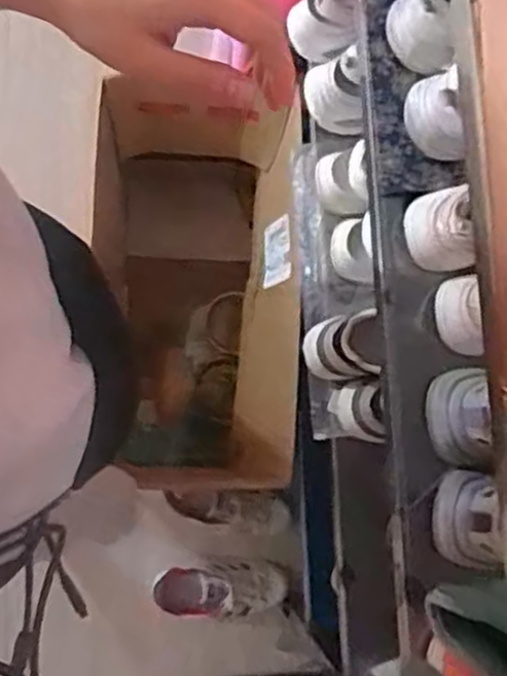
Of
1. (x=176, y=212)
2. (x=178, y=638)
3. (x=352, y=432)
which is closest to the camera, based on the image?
(x=352, y=432)

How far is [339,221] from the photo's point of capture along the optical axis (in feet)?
3.175

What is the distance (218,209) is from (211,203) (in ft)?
0.061

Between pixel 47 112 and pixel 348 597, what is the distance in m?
0.792

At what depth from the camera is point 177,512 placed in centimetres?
132.4

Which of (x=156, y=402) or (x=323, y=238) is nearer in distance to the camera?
(x=323, y=238)

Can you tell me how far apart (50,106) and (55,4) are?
2.522 feet

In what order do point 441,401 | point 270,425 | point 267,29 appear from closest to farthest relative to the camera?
point 267,29 → point 441,401 → point 270,425

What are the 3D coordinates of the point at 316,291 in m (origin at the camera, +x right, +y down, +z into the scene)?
(0.081, -0.062, 0.983)

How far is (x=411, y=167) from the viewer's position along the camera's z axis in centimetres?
74.2

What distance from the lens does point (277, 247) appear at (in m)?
1.121

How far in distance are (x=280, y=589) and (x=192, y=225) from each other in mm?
660

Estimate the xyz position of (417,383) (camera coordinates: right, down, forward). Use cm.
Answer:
(15.8, 4.2, 74.6)

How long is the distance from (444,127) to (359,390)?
350 millimetres

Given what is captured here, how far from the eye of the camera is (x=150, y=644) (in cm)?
124.7

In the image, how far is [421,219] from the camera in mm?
732

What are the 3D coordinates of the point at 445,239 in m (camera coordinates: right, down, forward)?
(0.172, -0.090, 0.685)

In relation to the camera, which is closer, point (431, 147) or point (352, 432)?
point (431, 147)

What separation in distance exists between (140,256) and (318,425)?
582 millimetres

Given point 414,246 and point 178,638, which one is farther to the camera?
point 178,638

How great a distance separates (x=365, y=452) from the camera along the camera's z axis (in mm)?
930

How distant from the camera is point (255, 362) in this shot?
1.135 metres

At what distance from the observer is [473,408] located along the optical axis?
67.2 cm
